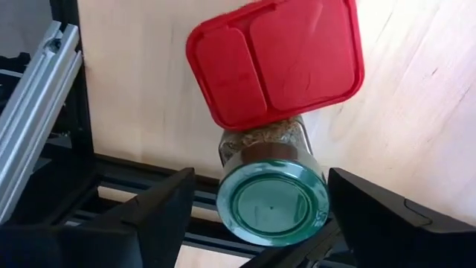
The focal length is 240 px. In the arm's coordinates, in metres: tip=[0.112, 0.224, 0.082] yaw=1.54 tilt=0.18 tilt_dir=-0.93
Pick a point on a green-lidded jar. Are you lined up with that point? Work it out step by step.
Green-lidded jar: pixel (274, 201)
Spot straight below the gripper: (261, 175)
Offset right in the picture: about 0.006 m
Offset up in the picture: about 0.004 m
Picture right, in the arm's axes = (cos(yaw), sin(yaw)) = (cos(1.54), sin(1.54)) = (0.031, 1.000)
Picture up, in the arm's axes = (-sin(yaw), cos(yaw)) = (-1.000, 0.031)
Move = offset right * picture right + offset up * picture up = 0.006 * (0.031, 1.000) + 0.004 * (-1.000, 0.031) = (-0.004, 0.006) m
Target = tip + move = (0.112, 0.224) + (-0.004, 0.006) = (0.108, 0.230) m
Distance to move = sqrt((-0.004)^2 + 0.006^2) = 0.007 m
Lined up (within 0.02 m)? 0.007 < 0.02, so yes
